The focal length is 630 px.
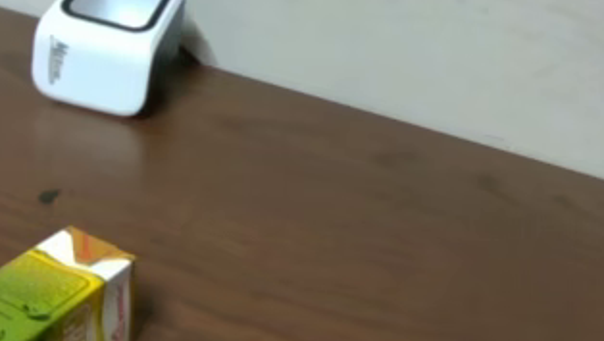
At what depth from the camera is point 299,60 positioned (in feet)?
2.023

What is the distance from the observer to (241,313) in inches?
13.54

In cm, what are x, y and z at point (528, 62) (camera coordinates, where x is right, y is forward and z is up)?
(21.3, 57.4, 10.1)

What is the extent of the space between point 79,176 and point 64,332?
0.192 metres

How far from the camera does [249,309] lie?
34.8 centimetres

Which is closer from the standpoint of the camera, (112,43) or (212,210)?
(212,210)

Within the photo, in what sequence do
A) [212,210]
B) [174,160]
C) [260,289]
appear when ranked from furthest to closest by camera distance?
[174,160], [212,210], [260,289]

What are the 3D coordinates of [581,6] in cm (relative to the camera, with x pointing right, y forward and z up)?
(25.2, 54.4, 14.7)

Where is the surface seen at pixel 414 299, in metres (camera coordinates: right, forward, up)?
(0.071, 0.382, -0.080)

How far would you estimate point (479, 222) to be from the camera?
48.1 centimetres

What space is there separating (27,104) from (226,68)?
201 millimetres

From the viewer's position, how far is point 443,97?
1.986 ft

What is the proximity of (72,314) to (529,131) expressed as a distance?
483 millimetres

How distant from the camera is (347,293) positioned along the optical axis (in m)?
0.375

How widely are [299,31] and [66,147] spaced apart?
25.0 cm

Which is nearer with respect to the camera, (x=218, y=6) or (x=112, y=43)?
(x=112, y=43)

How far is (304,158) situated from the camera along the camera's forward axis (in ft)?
1.676

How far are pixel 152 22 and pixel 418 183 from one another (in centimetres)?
24.7

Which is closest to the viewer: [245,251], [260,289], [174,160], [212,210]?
[260,289]

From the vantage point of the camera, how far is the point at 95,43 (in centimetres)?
48.2

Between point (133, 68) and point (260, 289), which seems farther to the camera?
point (133, 68)

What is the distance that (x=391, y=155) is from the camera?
55.1 centimetres

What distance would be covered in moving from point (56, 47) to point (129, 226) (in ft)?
0.573
